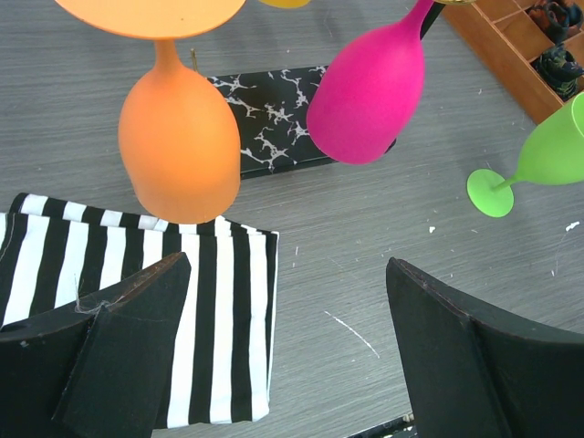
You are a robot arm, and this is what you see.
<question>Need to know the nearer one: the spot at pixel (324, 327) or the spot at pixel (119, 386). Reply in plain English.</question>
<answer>Pretty sure it's the spot at pixel (119, 386).</answer>
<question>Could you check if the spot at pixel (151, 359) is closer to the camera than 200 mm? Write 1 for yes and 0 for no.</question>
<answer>1</answer>
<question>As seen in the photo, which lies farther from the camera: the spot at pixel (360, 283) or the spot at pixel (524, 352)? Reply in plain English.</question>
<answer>It's the spot at pixel (360, 283).</answer>
